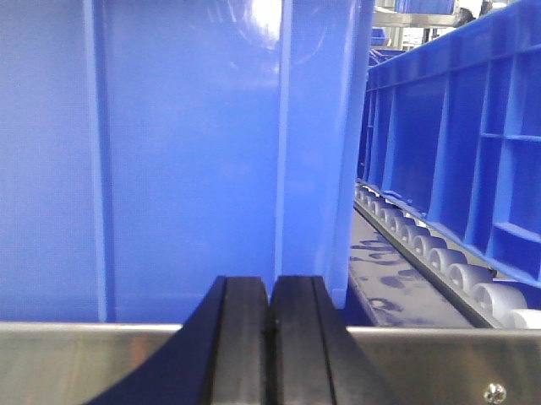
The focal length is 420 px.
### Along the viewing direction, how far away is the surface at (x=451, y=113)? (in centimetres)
30.9

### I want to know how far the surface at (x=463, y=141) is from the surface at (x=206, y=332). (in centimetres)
26.0

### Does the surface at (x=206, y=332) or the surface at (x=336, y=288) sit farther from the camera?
surface at (x=336, y=288)

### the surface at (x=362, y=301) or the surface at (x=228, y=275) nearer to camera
surface at (x=228, y=275)

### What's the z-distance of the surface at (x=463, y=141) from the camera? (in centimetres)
28.8

